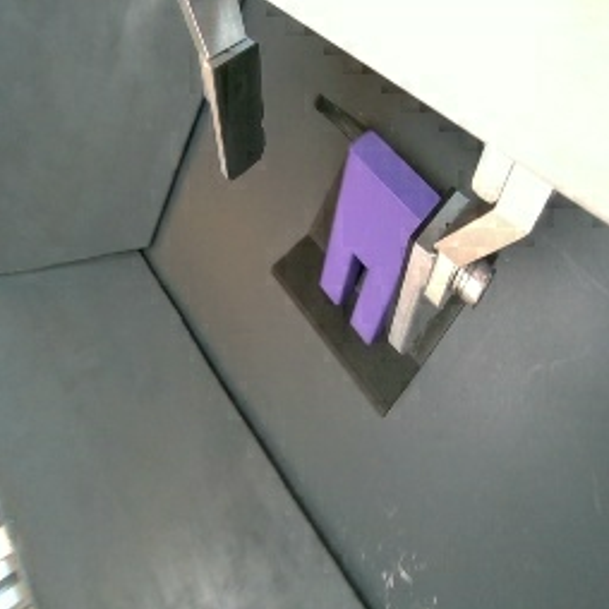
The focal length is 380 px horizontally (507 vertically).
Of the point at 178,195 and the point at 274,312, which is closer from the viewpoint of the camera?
the point at 274,312

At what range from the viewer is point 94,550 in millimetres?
319

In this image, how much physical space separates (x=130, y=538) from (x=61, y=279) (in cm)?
23.0

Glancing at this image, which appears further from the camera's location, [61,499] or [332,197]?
[61,499]

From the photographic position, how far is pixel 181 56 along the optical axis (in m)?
0.340

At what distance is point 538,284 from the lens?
0.237 m

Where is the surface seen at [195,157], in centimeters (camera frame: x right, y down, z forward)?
(-11.1, -11.2, 37.7)

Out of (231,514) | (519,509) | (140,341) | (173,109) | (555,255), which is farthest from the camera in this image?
(140,341)

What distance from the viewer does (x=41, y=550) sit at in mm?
318

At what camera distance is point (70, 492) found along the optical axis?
0.334 m

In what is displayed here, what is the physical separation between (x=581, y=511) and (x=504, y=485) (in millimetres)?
42

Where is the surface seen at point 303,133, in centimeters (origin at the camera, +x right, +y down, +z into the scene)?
(-0.1, -10.7, 31.2)

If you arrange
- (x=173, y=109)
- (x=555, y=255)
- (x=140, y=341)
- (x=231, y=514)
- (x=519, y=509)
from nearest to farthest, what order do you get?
(x=555, y=255)
(x=519, y=509)
(x=231, y=514)
(x=173, y=109)
(x=140, y=341)

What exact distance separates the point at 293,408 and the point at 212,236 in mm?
151

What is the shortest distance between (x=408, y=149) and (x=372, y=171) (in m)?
0.085

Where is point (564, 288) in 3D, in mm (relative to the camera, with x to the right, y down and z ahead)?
(159, -7, 230)

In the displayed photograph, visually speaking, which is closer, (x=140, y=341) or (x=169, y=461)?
(x=169, y=461)

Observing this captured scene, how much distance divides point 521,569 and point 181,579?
0.262 metres

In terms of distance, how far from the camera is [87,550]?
31.9 centimetres

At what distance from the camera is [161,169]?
1.254 feet

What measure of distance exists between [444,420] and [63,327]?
0.380m

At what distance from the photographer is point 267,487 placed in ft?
1.111

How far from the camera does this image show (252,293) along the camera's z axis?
1.157 ft
